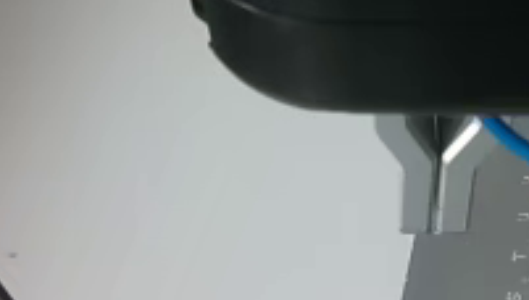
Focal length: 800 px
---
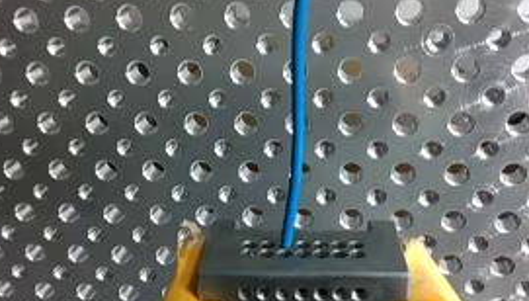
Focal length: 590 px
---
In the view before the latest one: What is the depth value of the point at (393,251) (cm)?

36.8 centimetres.

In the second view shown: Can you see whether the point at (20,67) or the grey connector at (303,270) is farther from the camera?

The point at (20,67).

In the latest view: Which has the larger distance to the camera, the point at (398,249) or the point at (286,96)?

The point at (286,96).

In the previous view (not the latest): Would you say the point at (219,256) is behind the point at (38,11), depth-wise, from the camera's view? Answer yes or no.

No.

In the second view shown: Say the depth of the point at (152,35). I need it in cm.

22.1 centimetres.

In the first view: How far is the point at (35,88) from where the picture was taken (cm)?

53.4 centimetres.

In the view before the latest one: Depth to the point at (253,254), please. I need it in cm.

39.7 centimetres.

